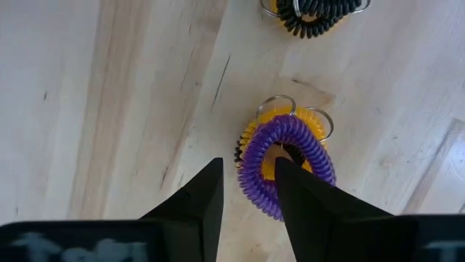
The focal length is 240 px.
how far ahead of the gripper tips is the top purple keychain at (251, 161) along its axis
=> approximately 1.1 centimetres
